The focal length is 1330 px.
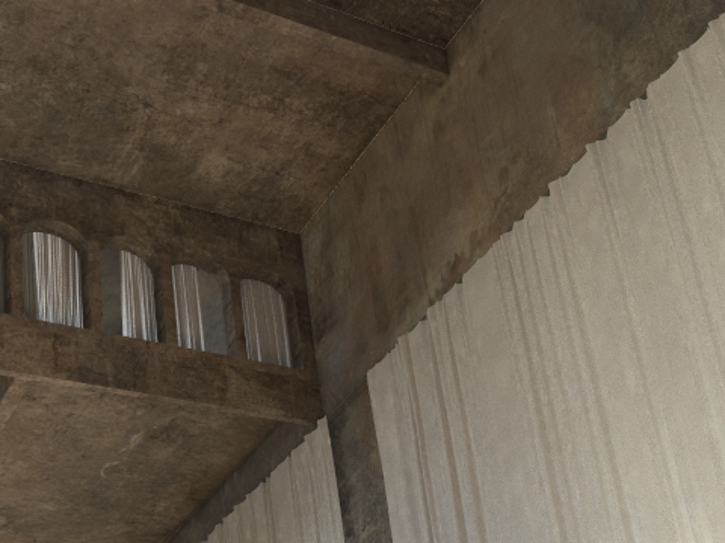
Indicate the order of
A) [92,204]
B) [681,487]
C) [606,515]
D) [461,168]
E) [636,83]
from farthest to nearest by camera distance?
[92,204] > [461,168] > [636,83] > [606,515] > [681,487]

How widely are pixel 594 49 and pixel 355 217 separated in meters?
4.35

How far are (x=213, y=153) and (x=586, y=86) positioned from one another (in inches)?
199

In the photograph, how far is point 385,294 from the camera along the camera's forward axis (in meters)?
15.1

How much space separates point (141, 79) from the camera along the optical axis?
587 inches

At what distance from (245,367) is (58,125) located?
3.32 meters

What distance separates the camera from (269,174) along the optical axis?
16378mm

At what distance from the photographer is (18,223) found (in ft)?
50.0

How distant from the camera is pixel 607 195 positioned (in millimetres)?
11705

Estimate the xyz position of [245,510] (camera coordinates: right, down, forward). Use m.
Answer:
(-1.51, 3.03, 16.83)

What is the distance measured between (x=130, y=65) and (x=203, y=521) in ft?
21.8

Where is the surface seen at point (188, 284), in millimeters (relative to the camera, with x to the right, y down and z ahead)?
(-2100, 176, 16412)

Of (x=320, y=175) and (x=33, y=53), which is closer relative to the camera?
(x=33, y=53)

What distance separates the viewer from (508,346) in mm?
12523

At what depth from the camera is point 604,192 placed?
1172cm

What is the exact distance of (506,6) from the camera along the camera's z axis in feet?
46.3

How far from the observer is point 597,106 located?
12389 mm

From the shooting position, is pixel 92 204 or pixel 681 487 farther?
pixel 92 204

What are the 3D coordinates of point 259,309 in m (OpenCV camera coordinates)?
(-1.28, 0.49, 16.82)

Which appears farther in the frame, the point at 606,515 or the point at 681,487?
the point at 606,515

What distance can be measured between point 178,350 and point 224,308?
117 centimetres

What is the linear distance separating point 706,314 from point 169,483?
31.3ft

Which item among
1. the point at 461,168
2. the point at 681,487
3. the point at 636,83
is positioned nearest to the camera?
the point at 681,487
